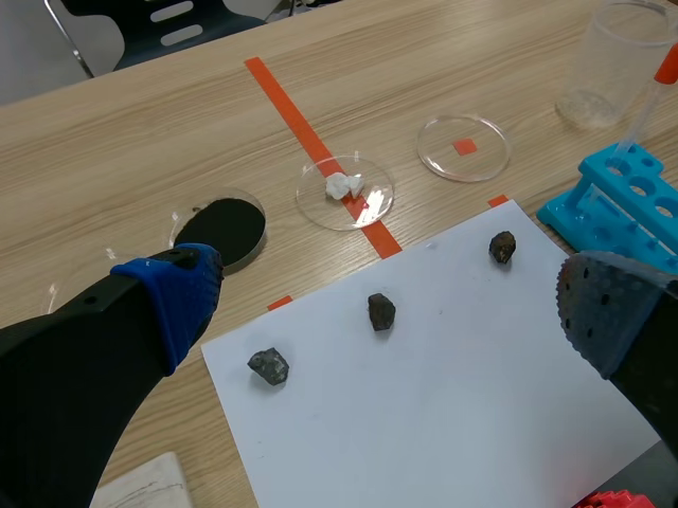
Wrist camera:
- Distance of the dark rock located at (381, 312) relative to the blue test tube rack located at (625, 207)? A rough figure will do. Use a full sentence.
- A string stretched from the blue test tube rack located at (625, 207) to the dark rock located at (381, 312) would measure 19 centimetres.
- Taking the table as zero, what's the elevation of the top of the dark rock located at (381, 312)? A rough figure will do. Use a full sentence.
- The top of the dark rock located at (381, 312) is 2 centimetres above the table.
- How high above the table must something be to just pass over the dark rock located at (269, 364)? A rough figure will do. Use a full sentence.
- The top of the dark rock located at (269, 364) is 2 centimetres above the table.
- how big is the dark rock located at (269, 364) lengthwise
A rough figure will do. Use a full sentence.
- The physical length of the dark rock located at (269, 364) comes to roughly 3 centimetres.
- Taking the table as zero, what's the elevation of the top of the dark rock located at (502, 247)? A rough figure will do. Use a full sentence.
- Measured up from the table, the highest point of the dark rock located at (502, 247) is at 2 centimetres.
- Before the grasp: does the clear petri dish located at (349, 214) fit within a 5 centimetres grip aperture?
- No
